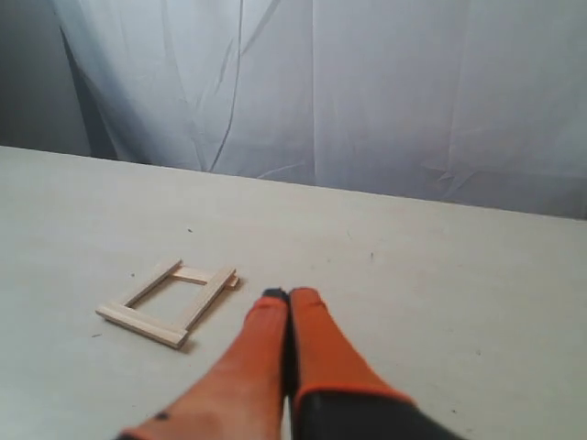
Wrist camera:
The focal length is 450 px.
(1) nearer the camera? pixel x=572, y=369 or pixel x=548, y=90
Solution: Pixel x=572, y=369
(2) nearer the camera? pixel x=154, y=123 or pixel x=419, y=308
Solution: Pixel x=419, y=308
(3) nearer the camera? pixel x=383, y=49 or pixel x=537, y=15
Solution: Pixel x=537, y=15
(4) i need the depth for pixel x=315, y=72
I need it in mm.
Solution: 845 mm
